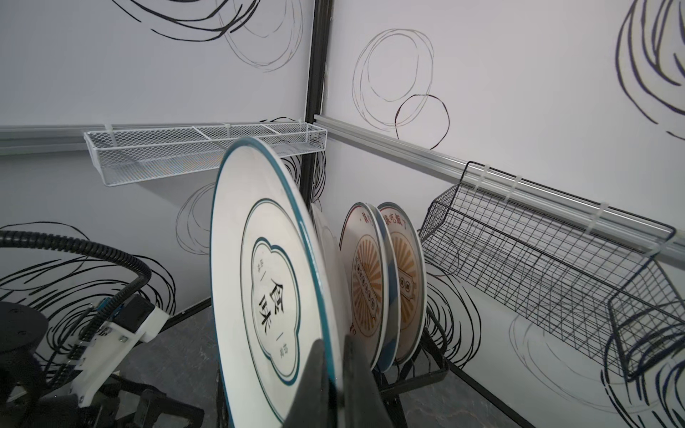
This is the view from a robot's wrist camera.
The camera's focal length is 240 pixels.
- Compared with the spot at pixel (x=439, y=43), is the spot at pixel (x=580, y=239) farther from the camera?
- No.
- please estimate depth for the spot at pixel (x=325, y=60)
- 63.4 centimetres or so.
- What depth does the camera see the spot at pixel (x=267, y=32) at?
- Roughly 51.3 centimetres from the viewpoint.
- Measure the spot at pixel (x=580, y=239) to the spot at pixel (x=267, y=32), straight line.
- approx 67.7 centimetres
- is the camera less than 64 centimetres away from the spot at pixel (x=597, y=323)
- Yes.
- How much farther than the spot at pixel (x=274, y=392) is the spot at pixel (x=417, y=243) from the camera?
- Close to 10.0 centimetres.
